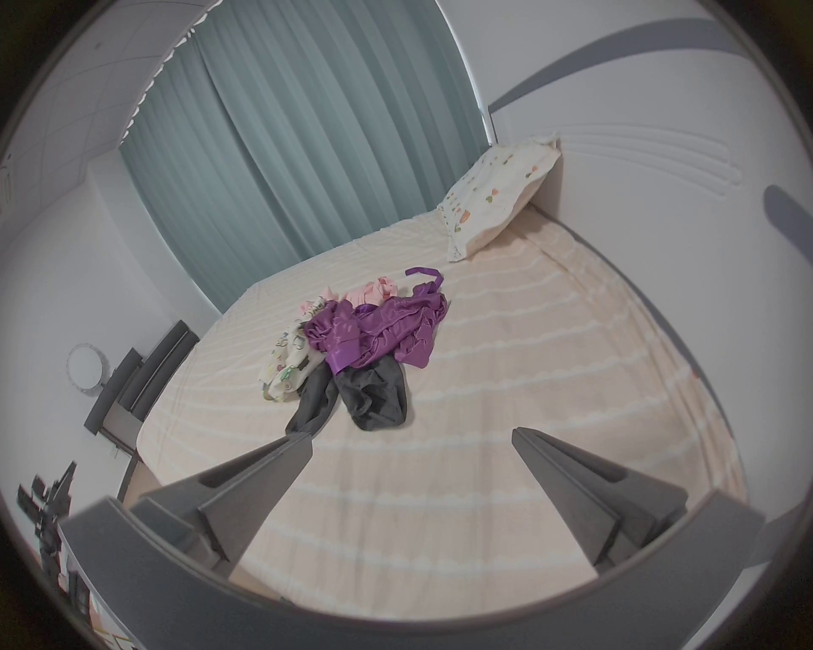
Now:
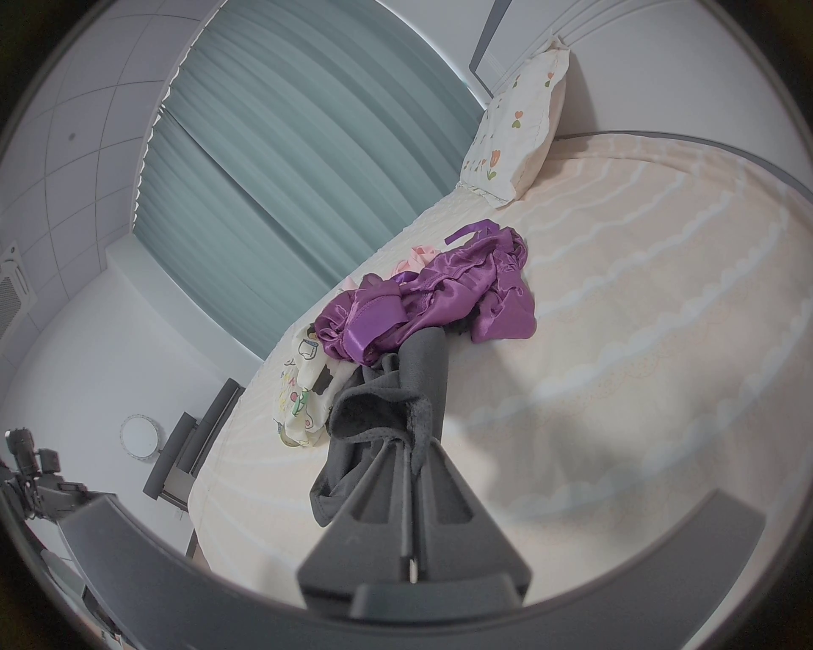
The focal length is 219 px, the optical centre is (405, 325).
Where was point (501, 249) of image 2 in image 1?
[430, 307]
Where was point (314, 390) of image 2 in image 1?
[298, 367]
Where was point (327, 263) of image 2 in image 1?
[303, 233]
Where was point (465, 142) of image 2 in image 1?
[460, 166]
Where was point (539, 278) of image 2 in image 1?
[442, 335]
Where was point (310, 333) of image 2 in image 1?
[300, 329]
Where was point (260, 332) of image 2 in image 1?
[221, 282]
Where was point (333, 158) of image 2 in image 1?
[337, 140]
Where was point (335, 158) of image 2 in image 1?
[339, 140]
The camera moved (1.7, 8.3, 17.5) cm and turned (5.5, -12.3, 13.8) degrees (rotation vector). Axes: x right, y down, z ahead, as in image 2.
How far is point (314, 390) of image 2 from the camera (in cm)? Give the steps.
In image 1: (298, 367)
Lens distortion: too large to triangulate
Depth ≈ 25.3 cm
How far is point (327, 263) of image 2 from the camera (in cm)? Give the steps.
In image 1: (303, 233)
Lens distortion: too large to triangulate
Depth ≈ 166.1 cm
